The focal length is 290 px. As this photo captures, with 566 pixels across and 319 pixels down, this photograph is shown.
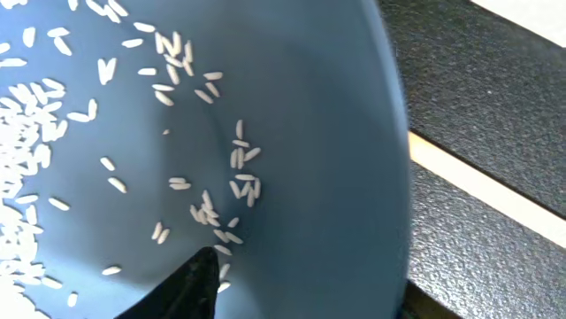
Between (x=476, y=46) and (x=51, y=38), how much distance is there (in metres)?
0.143

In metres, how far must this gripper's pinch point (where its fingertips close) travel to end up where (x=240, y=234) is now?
0.017

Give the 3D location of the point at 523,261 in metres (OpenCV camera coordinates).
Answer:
(0.087, 0.037, 0.103)

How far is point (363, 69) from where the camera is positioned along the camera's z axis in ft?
0.310

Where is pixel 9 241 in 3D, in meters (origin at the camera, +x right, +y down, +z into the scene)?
(-0.099, 0.029, 0.103)

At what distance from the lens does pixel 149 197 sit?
0.100 m

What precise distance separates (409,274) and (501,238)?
3.6cm

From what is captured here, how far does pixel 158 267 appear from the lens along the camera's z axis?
0.337 ft

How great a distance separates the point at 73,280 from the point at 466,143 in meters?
0.150

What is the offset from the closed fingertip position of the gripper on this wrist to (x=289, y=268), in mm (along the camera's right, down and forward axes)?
(2, 4, 4)

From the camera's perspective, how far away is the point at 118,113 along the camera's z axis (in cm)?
9.8

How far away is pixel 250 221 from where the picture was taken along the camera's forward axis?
0.326ft

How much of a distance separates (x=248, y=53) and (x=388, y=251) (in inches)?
3.28

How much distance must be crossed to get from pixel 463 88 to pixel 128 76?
0.377 ft

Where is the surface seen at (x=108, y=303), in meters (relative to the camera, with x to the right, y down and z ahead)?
(-0.066, 0.053, 0.106)

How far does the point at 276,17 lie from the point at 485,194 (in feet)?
0.307

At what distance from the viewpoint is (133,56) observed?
3.75 inches

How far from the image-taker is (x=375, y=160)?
0.319 ft

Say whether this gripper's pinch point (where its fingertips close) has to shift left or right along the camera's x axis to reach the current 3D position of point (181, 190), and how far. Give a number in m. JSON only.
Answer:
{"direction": "left", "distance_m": 0.035}

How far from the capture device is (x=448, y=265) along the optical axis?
0.105 m

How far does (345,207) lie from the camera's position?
0.097 meters
